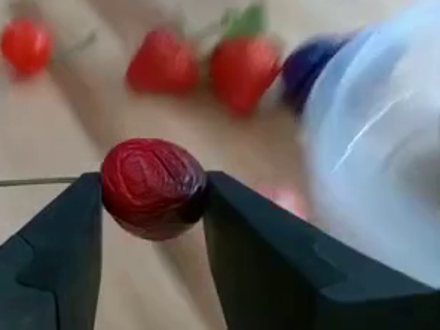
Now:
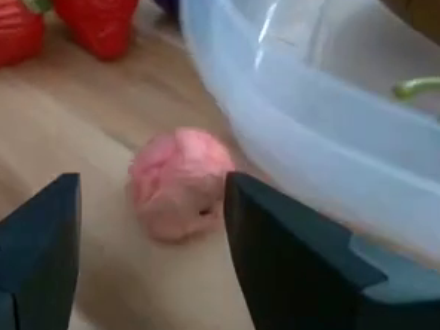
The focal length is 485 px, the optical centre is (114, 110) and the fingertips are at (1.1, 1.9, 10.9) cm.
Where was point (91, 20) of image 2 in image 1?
[235, 86]
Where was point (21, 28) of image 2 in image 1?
[183, 73]
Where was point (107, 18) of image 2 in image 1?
[247, 89]
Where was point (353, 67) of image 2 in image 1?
[415, 186]
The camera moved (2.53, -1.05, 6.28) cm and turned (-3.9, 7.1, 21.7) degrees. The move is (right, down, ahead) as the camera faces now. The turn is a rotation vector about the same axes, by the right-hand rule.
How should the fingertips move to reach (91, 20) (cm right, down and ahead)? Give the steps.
In image 1: (235, 86)
Lens distortion: small
With the camera's turn undone = (235, 86) rotated by (3.9, -7.1, -21.7) degrees = (152, 23)
Parallax in x = 152 − 91 = 61 px
Pixels from centre = 152 − 114 = 38 px
Depth = (focal length × move right − pixels from centre × move ahead) / parallax = (485 × 2.53 − 38 × 6.28) / 61 = (1227.05 − 238.64) / 61 = 988.41 / 61 = 16.2 cm
Right of the camera = (x − centre x) × depth / focal length = (91 − 114) × 16.2 / 485 = -0.8 cm
Down from the camera = (y − centre y) × depth / focal length = (20 − 110) × 16.2 / 485 = -3.0 cm
Offset = (right, down, depth) − fingertips = (-0.8, -3.0, 16.2) − (1.1, 1.9, 10.9) = (-1.9, -4.9, 5.3) cm
Is that point where the fingertips would close? no
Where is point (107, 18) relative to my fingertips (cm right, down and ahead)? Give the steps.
In image 1: (247, 89)
Lens distortion: small
With the camera's turn undone = (247, 89) rotated by (3.9, -7.1, -21.7) degrees = (164, 21)
Parallax in x = 164 − 107 = 57 px
Pixels from centre = 164 − 114 = 50 px
Depth = (focal length × move right − pixels from centre × move ahead) / parallax = (485 × 2.53 − 50 × 6.28) / 57 = (1227.05 − 314) / 57 = 913.05 / 57 = 16.0 cm
Right of the camera = (x − centre x) × depth / focal length = (107 − 114) × 16.0 / 485 = -0.2 cm
Down from the camera = (y − centre y) × depth / focal length = (18 − 110) × 16.0 / 485 = -3.0 cm
Offset = (right, down, depth) − fingertips = (-0.2, -3.0, 16.0) − (1.1, 1.9, 10.9) = (-1.3, -4.9, 5.1) cm
Is that point where the fingertips would close? no
